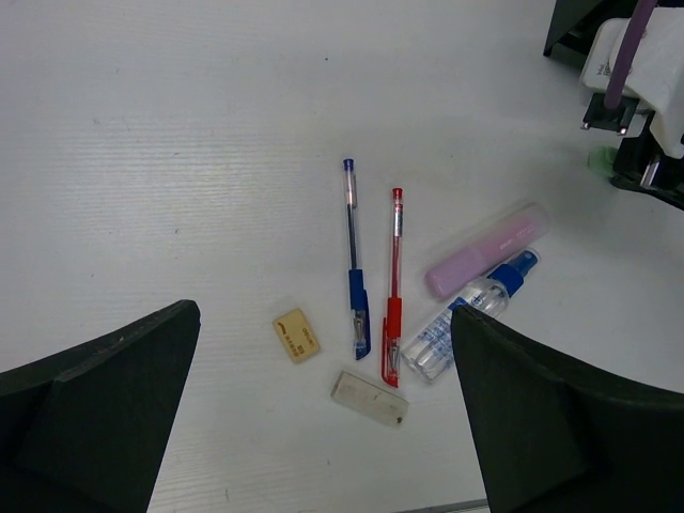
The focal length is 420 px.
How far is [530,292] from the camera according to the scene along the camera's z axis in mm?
334

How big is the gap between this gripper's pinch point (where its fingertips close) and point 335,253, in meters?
0.161

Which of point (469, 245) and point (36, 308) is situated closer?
point (36, 308)

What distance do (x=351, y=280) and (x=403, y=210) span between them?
0.070 metres

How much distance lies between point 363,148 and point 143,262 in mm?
180

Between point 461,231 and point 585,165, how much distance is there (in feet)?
0.434

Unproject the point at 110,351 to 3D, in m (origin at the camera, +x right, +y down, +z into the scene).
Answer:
(-0.053, 0.020, 0.096)

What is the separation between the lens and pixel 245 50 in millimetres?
312

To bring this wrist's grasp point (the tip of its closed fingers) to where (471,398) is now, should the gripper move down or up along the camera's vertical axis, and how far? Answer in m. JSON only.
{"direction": "down", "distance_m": 0.024}

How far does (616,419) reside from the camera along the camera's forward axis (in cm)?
6.0

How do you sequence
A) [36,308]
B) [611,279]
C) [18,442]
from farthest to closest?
[611,279], [36,308], [18,442]

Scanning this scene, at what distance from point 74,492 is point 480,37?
396 mm

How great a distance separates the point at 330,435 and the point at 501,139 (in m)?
0.269

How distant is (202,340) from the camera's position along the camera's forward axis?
28.6cm

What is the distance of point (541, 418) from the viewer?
0.082 m

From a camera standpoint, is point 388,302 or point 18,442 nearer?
point 18,442

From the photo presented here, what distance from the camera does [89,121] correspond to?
0.943 feet

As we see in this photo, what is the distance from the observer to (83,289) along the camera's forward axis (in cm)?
27.6

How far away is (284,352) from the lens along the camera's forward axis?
29.5 centimetres

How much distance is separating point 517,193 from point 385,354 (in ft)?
0.560

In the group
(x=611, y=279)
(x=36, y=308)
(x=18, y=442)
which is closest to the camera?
(x=18, y=442)

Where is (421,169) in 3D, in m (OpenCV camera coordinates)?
(0.066, -0.073, 0.327)

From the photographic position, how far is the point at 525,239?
32.8 cm

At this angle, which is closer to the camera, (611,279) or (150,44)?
(150,44)

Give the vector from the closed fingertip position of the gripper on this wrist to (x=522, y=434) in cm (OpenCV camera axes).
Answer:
(4.6, 2.1, -5.8)

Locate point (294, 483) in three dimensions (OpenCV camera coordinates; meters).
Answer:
(-0.030, 0.153, 0.288)

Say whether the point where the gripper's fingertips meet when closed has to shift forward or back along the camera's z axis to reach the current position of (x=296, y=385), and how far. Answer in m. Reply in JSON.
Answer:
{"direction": "forward", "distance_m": 0.145}
